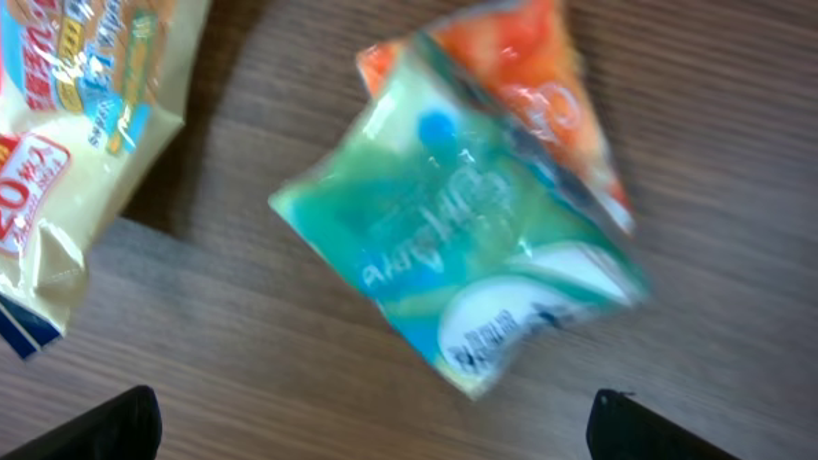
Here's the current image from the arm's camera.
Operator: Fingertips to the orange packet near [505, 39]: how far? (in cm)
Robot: The fingertips are 9.3 centimetres from the orange packet near [505, 39].
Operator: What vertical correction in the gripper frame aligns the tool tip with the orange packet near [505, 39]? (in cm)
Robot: For the arm to point straight at the orange packet near [505, 39], its up/down shift in gripper coordinates is 7.2 centimetres up.
